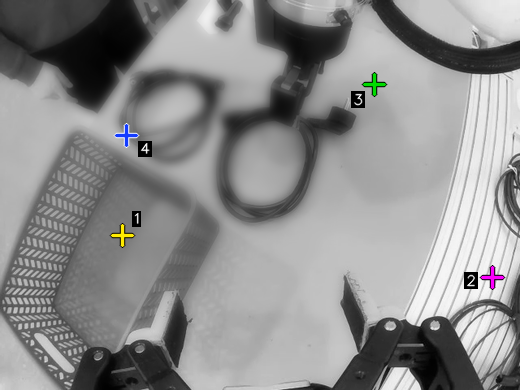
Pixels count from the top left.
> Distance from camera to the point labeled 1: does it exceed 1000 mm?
No.
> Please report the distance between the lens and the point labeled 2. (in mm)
Estimated at 450 mm.
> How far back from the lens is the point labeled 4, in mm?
The point labeled 4 sits about 426 mm away.
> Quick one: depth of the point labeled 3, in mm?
Close to 422 mm.
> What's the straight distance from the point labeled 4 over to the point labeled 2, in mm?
They're about 733 mm apart.
